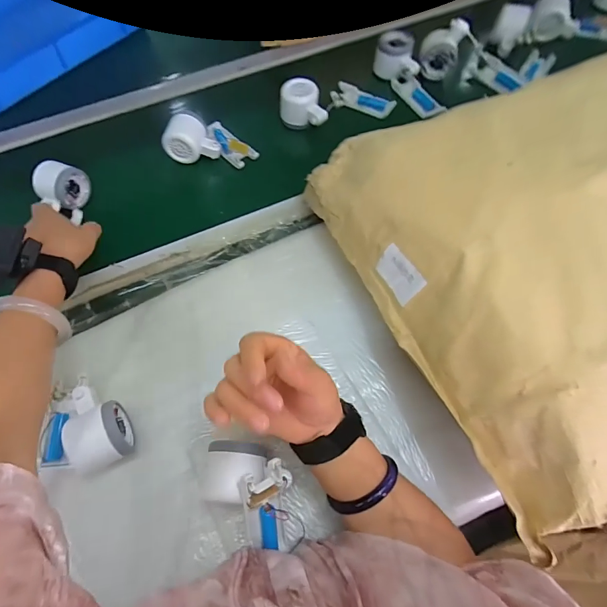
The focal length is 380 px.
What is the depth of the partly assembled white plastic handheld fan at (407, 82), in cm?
63.9
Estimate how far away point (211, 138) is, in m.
0.56
